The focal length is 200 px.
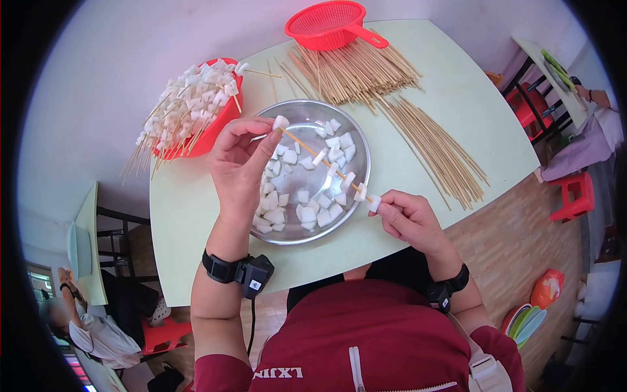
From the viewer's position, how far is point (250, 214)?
0.22 m

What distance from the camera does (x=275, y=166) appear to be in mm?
343

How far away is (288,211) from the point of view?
0.34 meters

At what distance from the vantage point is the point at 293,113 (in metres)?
0.35

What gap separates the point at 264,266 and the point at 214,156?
14.9 centimetres

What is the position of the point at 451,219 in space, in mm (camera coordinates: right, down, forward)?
(220, 47, 294)

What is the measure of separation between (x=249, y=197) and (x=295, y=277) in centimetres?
16.3

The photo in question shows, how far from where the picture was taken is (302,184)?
337mm

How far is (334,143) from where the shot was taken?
0.34m

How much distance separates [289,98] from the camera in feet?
1.27

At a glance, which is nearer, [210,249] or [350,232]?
[210,249]

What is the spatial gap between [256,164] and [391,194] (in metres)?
0.17

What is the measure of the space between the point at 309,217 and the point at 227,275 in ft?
0.49

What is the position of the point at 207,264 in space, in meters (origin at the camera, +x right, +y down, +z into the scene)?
(-0.155, 0.096, 0.223)

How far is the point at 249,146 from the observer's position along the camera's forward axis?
241mm

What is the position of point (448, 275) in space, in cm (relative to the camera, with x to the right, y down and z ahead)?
(19.5, 13.1, 25.2)

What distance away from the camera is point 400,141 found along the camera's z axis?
33.9 cm

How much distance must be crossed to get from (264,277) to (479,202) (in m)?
0.38

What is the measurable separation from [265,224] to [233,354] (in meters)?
0.21
